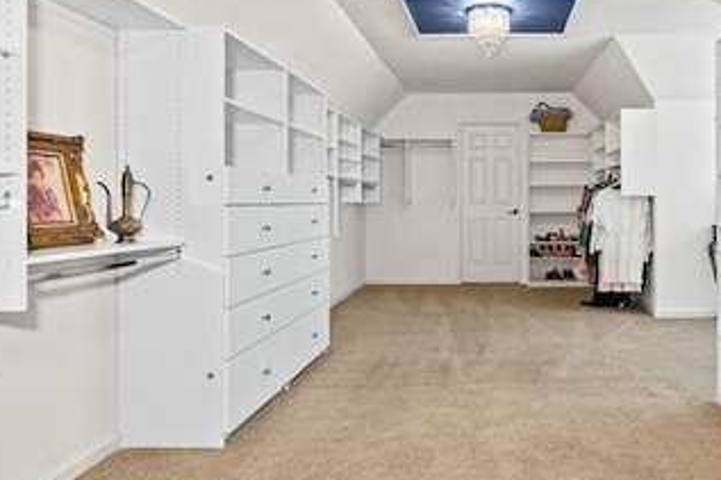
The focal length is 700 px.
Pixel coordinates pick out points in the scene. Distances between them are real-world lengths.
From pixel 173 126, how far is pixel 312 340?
1822 millimetres

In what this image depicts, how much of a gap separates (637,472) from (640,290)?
12.3 feet

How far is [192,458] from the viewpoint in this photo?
308cm

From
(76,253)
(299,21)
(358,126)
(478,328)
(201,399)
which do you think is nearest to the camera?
(76,253)

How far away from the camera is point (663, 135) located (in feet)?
18.9

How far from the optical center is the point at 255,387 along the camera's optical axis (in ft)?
11.6

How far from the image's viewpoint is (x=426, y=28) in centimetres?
547

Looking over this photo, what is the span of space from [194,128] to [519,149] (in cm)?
585

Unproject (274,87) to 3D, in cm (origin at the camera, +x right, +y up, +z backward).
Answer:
(-44, 83, -390)

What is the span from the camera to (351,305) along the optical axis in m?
7.21

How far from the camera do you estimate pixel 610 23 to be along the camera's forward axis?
507cm

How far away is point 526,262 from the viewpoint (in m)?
8.22

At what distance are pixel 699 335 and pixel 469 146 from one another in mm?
4104

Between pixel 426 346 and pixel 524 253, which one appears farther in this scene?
pixel 524 253

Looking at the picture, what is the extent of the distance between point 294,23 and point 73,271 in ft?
8.18

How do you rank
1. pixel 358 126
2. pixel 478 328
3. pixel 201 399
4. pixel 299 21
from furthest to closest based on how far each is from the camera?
pixel 358 126 > pixel 478 328 > pixel 299 21 > pixel 201 399

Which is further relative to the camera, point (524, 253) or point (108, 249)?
point (524, 253)

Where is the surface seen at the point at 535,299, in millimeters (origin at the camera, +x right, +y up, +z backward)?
(1832, -614, -7076)

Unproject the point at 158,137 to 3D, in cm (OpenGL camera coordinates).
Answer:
(-84, 45, -319)

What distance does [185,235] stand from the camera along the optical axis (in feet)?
10.5

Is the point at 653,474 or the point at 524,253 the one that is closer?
the point at 653,474

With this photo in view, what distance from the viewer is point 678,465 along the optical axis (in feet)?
8.63

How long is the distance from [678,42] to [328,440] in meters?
4.36
